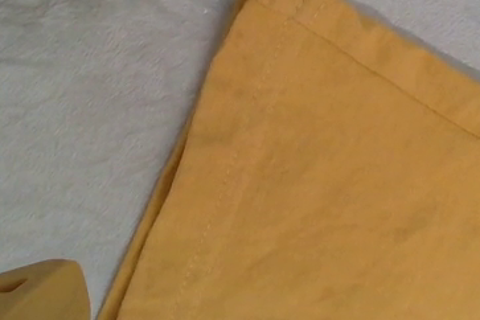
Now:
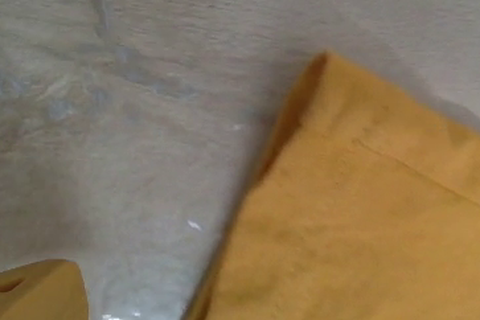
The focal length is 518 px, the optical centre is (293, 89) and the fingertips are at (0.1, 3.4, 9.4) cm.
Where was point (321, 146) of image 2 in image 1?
[265, 15]
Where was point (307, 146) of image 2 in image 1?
[254, 13]
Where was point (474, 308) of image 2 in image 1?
[392, 171]
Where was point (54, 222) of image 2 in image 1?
[73, 74]
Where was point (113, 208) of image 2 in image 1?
[115, 66]
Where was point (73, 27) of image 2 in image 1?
out of view
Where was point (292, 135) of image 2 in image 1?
[244, 5]
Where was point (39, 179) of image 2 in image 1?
[63, 40]
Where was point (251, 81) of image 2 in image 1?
out of view
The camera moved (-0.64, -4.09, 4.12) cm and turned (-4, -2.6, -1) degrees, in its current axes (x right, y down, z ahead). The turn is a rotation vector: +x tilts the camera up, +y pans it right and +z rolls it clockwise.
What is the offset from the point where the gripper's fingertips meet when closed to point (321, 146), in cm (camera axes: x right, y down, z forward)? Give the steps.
In image 1: (265, 15)
Lens distortion: small
With the camera's turn undone = (265, 15) rotated by (4, 2.6, 1) degrees = (290, -22)
Disparity in y = -22 - 146 = -168 px
Pixels from centre = -22 - 89 = -111 px
Depth = (focal length · move down - pixels from centre · move ahead) / disparity = (518 · (-4.09) - (-111) · 4.12) / (-168) = (-2118.62 - (-457.32)) / (-168) = -1661.3 / (-168) = 9.9 cm
Right of the camera = (x - centre x) · depth / focal length = (321 - 293) · 9.9 / 518 = 0.5 cm
Down from the camera = (y - centre y) · depth / focal length = (146 - 89) · 9.9 / 518 = 1.1 cm
Offset = (right, down, depth) - fingertips = (0.5, 1.1, 9.9) - (0.1, 3.4, 9.4) = (0.4, -2.3, 0.5) cm
Between the fingers? no
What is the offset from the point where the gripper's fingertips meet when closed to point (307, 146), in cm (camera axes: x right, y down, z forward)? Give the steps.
In image 1: (254, 13)
Lens distortion: small
With the camera's turn undone = (254, 13) rotated by (4, 2.6, 1) degrees = (279, -25)
Disparity in y = -25 - 146 = -171 px
Pixels from centre = -25 - 89 = -114 px
Depth = (focal length · move down - pixels from centre · move ahead) / disparity = (518 · (-4.09) - (-114) · 4.12) / (-171) = (-2118.62 - (-469.68)) / (-171) = -1648.94 / (-171) = 9.6 cm
Right of the camera = (x - centre x) · depth / focal length = (307 - 293) · 9.6 / 518 = 0.3 cm
Down from the camera = (y - centre y) · depth / focal length = (146 - 89) · 9.6 / 518 = 1.1 cm
Offset = (right, down, depth) - fingertips = (0.3, 1.1, 9.6) - (0.1, 3.4, 9.4) = (0.2, -2.3, 0.2) cm
Between the fingers? no
